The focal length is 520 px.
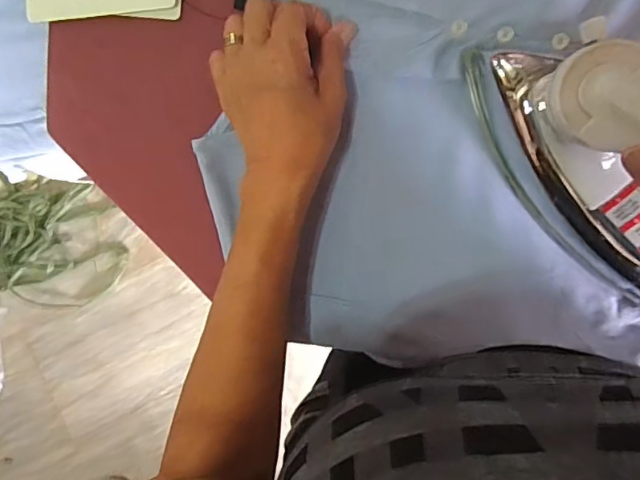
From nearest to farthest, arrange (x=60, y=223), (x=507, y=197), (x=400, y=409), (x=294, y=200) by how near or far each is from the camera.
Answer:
(x=400, y=409) → (x=294, y=200) → (x=507, y=197) → (x=60, y=223)

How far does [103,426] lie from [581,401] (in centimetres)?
133.8

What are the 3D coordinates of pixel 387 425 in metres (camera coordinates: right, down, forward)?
(0.027, 0.074, 0.218)

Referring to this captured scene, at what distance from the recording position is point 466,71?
35.8 centimetres

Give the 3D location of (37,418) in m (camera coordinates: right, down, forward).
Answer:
(-0.693, 0.434, 1.261)

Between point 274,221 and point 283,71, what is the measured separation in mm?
94

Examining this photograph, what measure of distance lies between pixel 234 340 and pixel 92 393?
1.137 metres

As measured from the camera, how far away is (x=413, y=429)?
21.1 cm

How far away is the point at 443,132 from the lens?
1.202 feet

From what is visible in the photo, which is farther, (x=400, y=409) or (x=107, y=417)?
(x=107, y=417)

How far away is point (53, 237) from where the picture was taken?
122.1cm

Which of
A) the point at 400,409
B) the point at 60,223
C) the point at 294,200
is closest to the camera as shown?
the point at 400,409

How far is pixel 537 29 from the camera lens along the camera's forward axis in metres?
0.351

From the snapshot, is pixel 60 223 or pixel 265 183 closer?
pixel 265 183

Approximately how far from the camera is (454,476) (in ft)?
0.619

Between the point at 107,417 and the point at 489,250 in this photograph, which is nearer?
the point at 489,250

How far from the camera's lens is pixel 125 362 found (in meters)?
1.328

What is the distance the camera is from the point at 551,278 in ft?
1.236

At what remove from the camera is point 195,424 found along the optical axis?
0.324 m

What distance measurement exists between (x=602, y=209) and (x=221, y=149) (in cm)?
25.4

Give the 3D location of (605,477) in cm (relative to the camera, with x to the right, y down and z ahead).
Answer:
(9.1, 7.6, 17.9)

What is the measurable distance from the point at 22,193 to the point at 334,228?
1084 mm

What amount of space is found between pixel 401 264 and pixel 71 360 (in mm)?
1163
